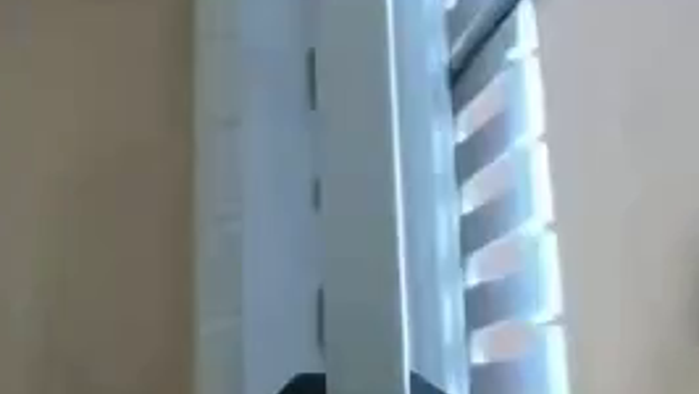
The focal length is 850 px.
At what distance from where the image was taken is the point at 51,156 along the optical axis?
0.162m

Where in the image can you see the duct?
(350, 111)

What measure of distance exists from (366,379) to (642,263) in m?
0.105

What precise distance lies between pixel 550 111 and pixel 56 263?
0.349 feet

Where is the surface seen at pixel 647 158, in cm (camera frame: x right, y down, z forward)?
(6.3, -0.8, 18.8)

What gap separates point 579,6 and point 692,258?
0.197ft

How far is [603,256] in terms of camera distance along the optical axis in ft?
0.589

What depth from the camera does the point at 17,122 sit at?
0.162 meters

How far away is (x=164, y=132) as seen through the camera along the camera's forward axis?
168 mm

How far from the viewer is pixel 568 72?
0.191 metres

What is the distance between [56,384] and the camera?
0.489 ft

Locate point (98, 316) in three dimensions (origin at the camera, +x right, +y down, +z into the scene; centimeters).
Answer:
(-4.7, 2.2, 15.4)

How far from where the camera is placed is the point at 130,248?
16.0 centimetres

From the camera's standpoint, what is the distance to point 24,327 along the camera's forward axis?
151 mm

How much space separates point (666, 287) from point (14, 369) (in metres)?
0.130
